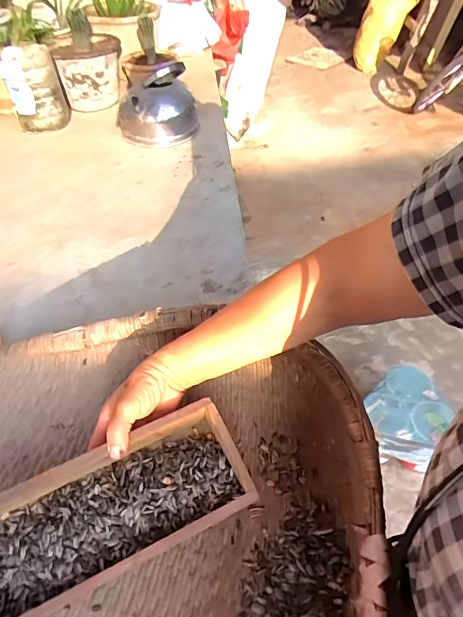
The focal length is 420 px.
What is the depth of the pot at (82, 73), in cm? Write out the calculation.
Endpoints: (94, 34), (94, 112)
Actual size ~ 24.3 cm
Size in the image = 112 - 34 = 78 px
Distance from the camera = focal length * actual size / size in the image = 420 * 24.3 / 78 = 130.8 cm
